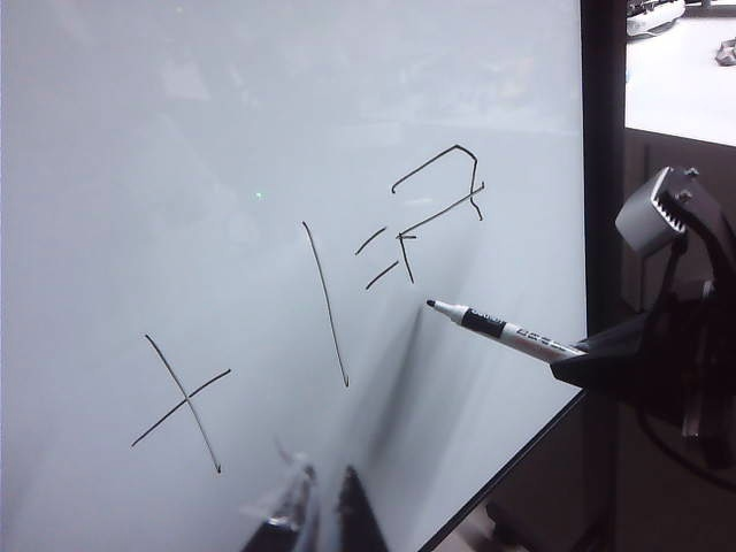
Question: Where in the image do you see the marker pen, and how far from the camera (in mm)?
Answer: column 512, row 334, 337 millimetres

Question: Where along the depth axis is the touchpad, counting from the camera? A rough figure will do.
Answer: No touchpad in this image

